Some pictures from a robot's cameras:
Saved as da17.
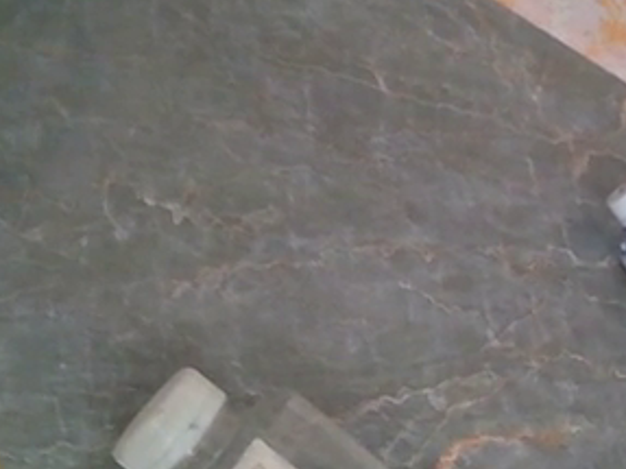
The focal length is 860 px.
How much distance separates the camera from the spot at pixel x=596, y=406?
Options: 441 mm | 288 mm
441 mm
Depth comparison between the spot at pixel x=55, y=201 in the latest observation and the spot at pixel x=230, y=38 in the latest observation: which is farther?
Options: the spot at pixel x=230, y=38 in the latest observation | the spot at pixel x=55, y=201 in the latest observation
the spot at pixel x=230, y=38 in the latest observation
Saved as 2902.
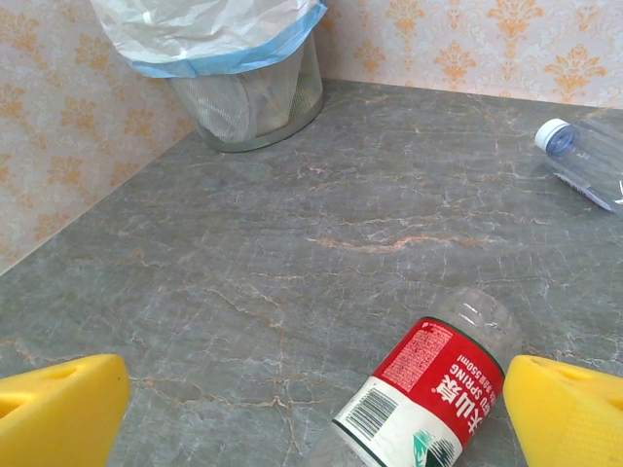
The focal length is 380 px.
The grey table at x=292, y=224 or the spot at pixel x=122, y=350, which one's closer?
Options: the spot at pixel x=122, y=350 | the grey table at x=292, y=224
the spot at pixel x=122, y=350
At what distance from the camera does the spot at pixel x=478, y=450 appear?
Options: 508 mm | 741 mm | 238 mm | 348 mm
238 mm
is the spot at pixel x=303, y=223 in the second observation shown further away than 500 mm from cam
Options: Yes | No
No
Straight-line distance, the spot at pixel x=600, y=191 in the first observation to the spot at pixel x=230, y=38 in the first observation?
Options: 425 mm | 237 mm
237 mm
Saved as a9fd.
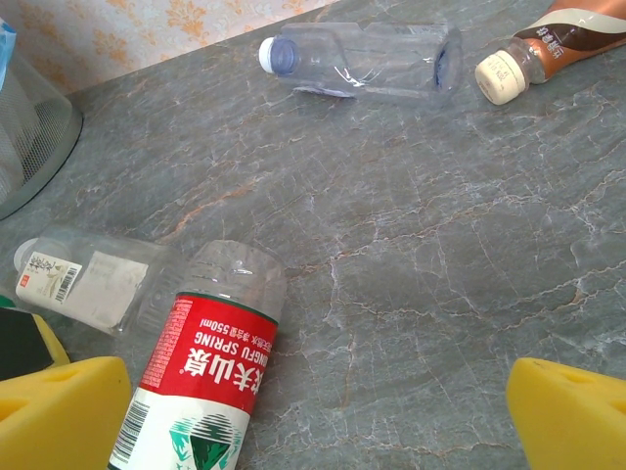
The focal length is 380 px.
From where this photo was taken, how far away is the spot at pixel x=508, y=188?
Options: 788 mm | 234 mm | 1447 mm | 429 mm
234 mm
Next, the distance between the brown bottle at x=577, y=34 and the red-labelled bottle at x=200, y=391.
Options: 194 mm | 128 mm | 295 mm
295 mm
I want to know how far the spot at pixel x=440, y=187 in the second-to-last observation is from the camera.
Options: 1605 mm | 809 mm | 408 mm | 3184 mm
408 mm
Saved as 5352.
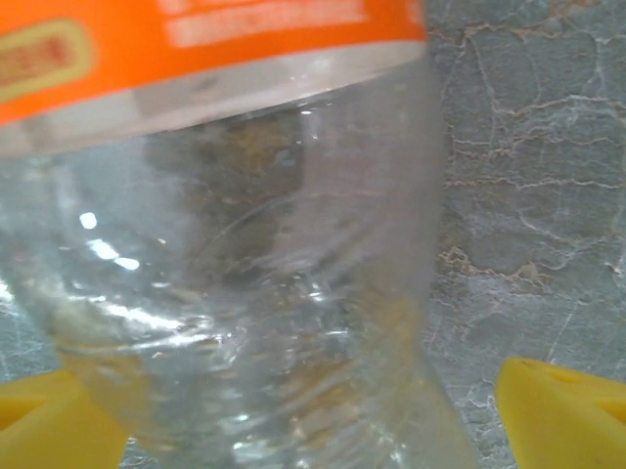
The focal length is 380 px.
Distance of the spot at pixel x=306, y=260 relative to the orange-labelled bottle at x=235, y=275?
19 mm.
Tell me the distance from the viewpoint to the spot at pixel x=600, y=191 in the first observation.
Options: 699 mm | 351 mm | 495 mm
495 mm
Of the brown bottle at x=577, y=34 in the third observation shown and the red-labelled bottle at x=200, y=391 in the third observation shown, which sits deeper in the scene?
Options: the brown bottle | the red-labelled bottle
the brown bottle
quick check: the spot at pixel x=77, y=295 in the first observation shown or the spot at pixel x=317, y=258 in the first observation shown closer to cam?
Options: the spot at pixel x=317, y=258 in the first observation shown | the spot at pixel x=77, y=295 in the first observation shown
the spot at pixel x=77, y=295 in the first observation shown
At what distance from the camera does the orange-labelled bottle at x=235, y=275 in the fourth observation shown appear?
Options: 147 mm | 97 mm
97 mm
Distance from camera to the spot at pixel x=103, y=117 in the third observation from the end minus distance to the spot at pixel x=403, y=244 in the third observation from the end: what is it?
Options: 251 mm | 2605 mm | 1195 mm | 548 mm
251 mm
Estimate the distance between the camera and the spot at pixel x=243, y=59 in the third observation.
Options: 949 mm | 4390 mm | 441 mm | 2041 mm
441 mm
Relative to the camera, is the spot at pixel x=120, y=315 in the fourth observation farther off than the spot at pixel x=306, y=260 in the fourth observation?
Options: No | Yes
No
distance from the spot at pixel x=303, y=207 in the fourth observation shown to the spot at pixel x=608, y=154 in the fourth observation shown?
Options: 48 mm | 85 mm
85 mm
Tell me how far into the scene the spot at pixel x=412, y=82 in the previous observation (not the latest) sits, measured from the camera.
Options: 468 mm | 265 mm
265 mm
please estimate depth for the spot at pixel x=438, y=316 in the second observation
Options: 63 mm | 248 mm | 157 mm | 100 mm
248 mm
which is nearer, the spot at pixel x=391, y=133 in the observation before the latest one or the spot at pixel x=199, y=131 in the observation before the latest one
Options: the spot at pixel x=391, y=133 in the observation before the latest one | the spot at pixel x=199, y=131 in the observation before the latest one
the spot at pixel x=391, y=133 in the observation before the latest one
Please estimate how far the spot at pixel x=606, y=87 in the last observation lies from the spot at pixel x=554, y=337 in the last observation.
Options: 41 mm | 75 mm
75 mm
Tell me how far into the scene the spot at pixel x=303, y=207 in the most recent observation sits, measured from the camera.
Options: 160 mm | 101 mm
101 mm
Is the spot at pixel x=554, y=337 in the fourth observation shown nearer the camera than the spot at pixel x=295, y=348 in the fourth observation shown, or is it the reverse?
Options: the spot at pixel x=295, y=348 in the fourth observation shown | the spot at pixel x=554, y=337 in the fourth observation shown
the spot at pixel x=295, y=348 in the fourth observation shown
